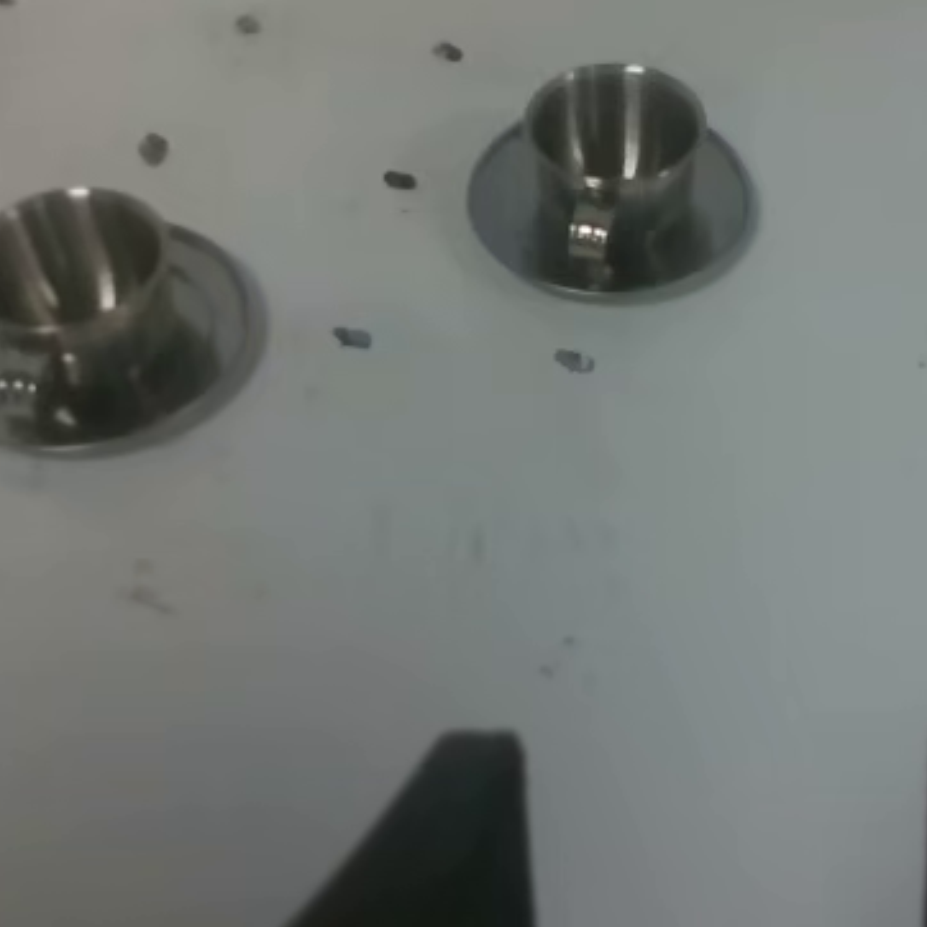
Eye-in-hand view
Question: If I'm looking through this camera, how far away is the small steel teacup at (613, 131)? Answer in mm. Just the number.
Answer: 510

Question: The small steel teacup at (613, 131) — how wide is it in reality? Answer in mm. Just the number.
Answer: 58

